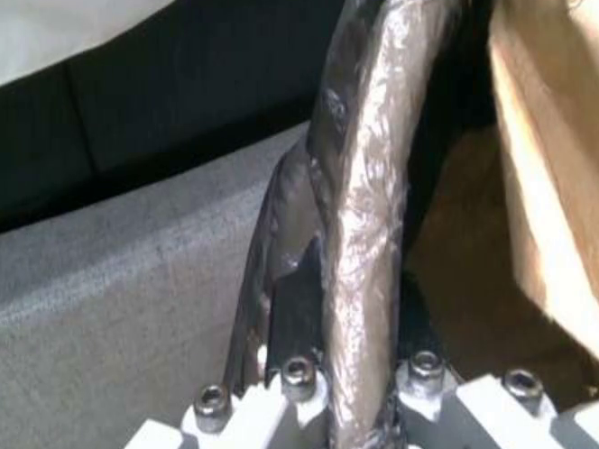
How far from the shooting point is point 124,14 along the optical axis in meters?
0.195

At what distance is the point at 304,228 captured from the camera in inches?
5.25

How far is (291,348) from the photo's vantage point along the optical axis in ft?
0.344

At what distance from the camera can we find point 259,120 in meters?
0.309

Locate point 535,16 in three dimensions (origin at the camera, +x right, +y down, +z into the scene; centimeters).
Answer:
(5.8, -3.8, 10.9)

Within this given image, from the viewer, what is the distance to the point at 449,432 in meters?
0.086

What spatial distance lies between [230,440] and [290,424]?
14mm

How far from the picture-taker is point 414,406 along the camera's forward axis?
0.307 ft

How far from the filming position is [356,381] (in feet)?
0.306

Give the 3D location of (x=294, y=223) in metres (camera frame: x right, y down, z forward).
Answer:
(-0.002, 0.000, 0.136)

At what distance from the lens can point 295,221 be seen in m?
0.136

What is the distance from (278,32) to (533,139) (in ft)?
0.637

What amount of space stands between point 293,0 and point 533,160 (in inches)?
7.60

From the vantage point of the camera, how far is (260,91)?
0.969ft

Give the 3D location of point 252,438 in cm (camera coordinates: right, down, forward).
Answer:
(-0.9, 2.9, 7.9)
